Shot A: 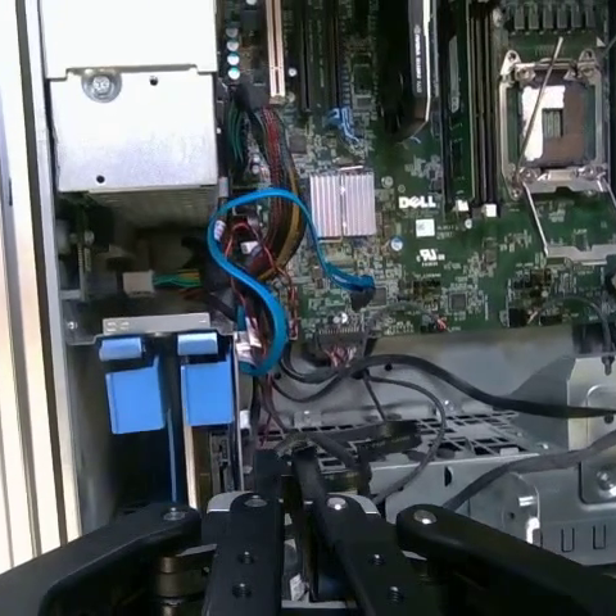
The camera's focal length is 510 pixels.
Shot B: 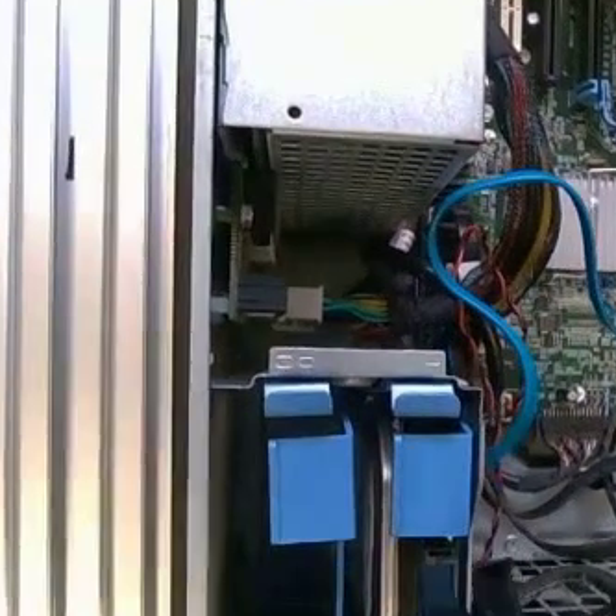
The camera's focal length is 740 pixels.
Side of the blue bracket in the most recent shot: right.
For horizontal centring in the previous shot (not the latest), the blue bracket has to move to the right.
